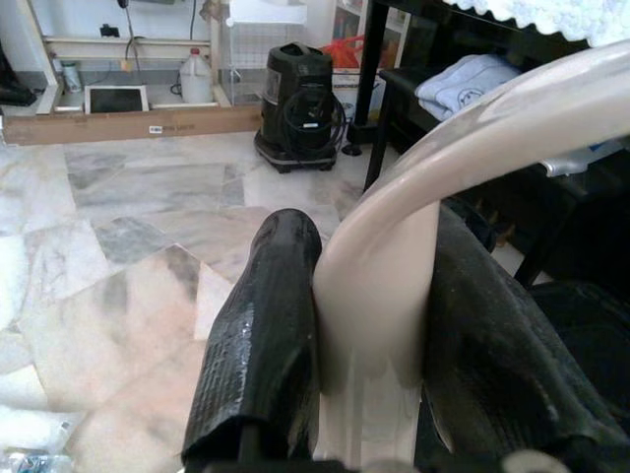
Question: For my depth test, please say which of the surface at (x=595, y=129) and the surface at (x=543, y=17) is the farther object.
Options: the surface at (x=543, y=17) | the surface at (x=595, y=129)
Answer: the surface at (x=543, y=17)

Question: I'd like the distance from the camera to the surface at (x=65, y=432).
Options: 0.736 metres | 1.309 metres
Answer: 0.736 metres

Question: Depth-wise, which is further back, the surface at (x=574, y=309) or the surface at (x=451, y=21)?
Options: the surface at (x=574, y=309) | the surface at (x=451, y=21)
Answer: the surface at (x=451, y=21)

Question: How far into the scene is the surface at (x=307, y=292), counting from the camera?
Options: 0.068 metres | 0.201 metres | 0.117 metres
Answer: 0.068 metres

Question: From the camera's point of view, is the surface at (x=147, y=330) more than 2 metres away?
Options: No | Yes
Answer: No

